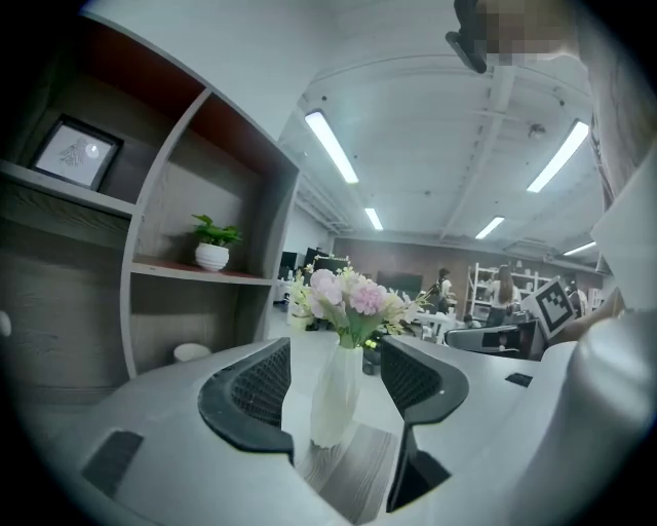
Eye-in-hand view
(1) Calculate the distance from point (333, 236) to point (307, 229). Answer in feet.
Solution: Around 4.4 feet
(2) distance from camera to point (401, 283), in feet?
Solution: Around 6.4 feet
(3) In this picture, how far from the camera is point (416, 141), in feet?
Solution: Around 5.0 feet
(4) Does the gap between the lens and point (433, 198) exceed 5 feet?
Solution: Yes
